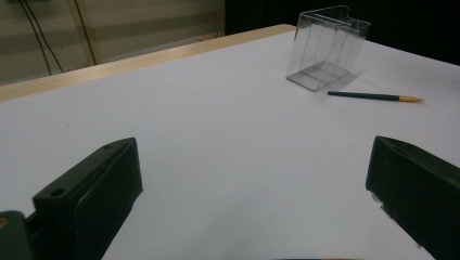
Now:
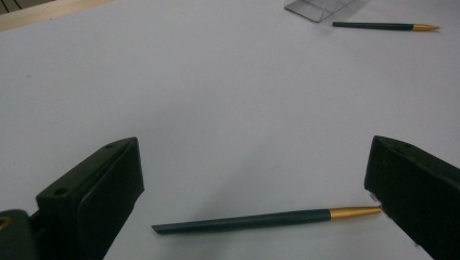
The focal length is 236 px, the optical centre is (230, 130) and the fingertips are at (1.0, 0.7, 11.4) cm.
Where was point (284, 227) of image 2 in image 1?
out of view
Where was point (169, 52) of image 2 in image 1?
[185, 109]
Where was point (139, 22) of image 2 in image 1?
[162, 84]
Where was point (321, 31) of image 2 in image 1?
[318, 98]
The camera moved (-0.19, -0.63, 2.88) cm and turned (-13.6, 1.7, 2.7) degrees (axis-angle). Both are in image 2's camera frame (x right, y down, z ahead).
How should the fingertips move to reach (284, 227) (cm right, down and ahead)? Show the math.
In image 1: out of view, so can't triangulate
Depth by eye ≈ 15.0 cm
Right of the camera = (x - centre x) × depth / focal length = (284 - 230) × 15.0 / 236 = 3.4 cm
Down from the camera = (y - centre y) × depth / focal length = (227 - 130) × 15.0 / 236 = 6.2 cm
Offset = (right, down, depth) - fingertips = (3.4, 6.2, 15.0) - (1.0, 0.7, 11.4) = (2.4, 5.5, 3.6) cm
Between the fingers? no
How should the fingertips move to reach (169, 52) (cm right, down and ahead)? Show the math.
In image 1: (185, 109)
Lens distortion: small
With the camera's turn undone = (185, 109) rotated by (13.6, -1.7, -2.7) degrees = (173, 52)
Parallax in x = 173 - 169 = 4 px, too small to triangulate
Depth by eye ≈ 25.6 cm
Right of the camera = (x - centre x) × depth / focal length = (169 - 230) × 25.6 / 236 = -6.6 cm
Down from the camera = (y - centre y) × depth / focal length = (52 - 130) × 25.6 / 236 = -8.5 cm
Offset = (right, down, depth) - fingertips = (-6.6, -8.5, 25.6) - (1.0, 0.7, 11.4) = (-7.6, -9.2, 14.2) cm
Between the fingers? no
